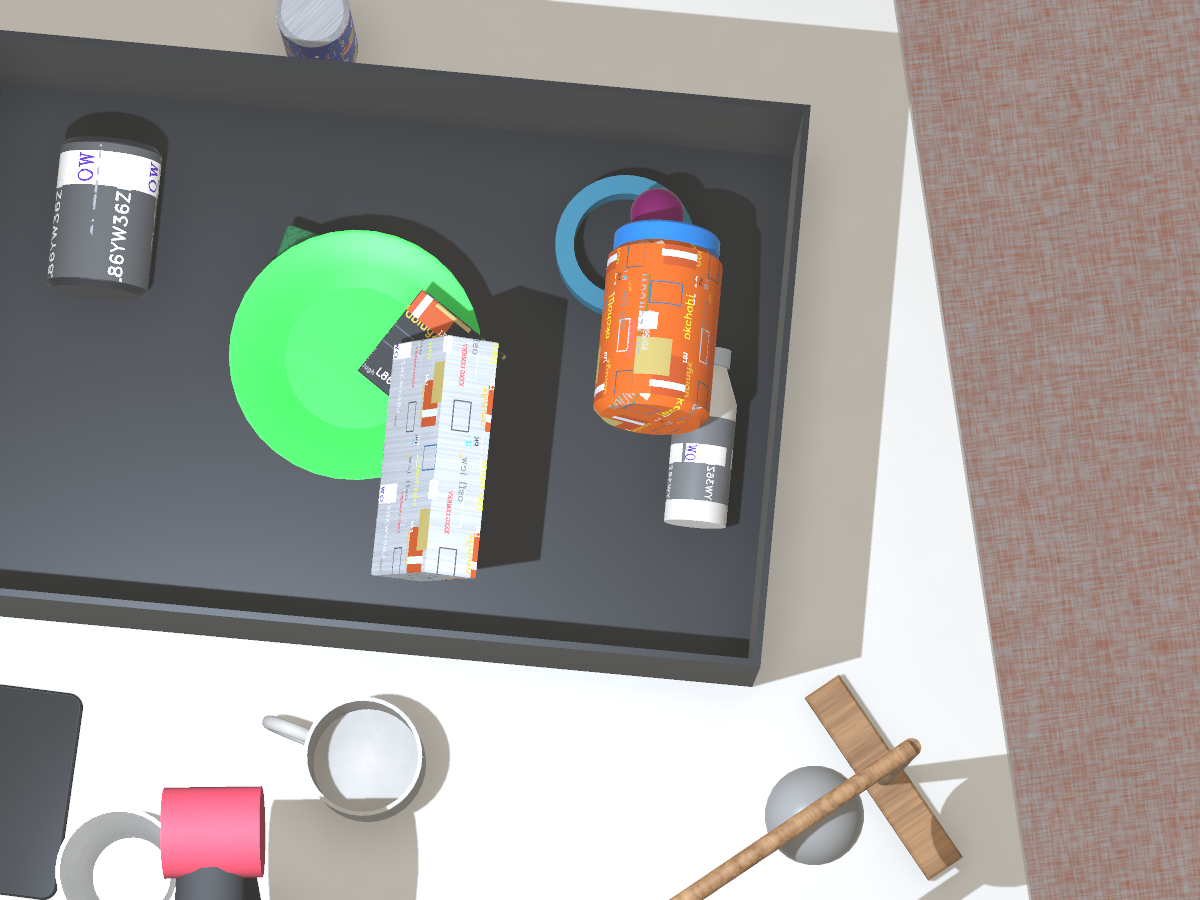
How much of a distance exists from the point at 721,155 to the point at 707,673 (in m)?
0.399

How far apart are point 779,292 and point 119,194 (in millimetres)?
490

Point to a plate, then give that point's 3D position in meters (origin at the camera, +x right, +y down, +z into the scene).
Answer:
(326, 343), at (-0.200, -0.078, 3.487)

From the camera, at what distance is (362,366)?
3451 mm

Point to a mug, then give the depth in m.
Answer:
(360, 757), 3.482 m

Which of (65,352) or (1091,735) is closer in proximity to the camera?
(65,352)

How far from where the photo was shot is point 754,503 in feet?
11.509

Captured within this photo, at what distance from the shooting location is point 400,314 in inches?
137.42

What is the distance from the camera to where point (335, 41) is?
3429 millimetres

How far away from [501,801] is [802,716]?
22.8cm

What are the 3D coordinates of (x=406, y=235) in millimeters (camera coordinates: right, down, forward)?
(-143, -159, 3534)

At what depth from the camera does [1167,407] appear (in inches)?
168.63

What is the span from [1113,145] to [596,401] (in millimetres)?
1036

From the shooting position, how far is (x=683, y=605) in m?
3.498

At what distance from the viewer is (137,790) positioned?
348.2 cm

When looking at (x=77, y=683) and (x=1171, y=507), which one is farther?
(x=1171, y=507)

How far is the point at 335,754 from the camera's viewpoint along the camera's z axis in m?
3.482

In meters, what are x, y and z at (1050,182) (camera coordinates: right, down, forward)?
(0.406, -0.241, 4.310)
